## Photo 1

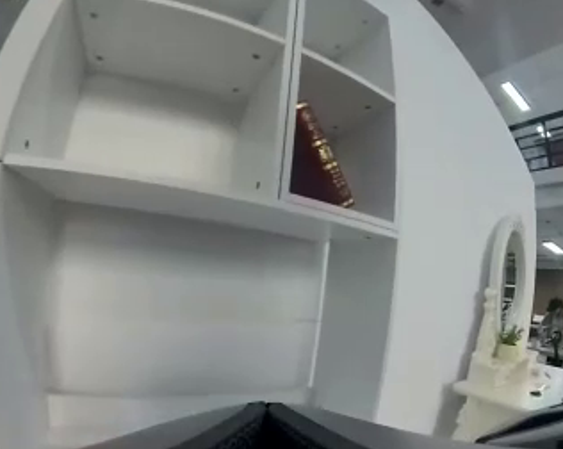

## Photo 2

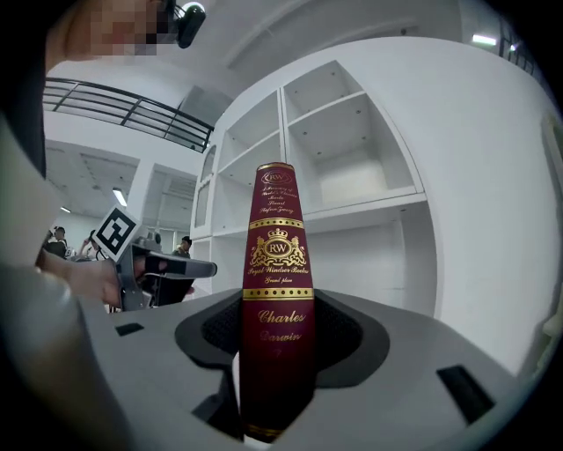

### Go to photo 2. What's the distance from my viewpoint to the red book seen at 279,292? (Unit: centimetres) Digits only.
8.3

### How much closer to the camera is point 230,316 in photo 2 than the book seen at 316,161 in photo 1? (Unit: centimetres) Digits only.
44.2

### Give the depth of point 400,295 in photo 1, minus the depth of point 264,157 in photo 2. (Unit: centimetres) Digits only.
31.2

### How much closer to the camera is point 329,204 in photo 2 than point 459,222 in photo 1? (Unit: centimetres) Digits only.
81.7

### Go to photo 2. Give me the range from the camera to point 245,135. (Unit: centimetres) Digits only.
73.5

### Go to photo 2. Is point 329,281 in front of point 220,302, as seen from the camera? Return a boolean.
False

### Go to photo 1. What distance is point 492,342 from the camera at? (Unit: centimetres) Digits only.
107.1

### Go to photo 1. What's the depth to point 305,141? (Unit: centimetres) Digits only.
51.9

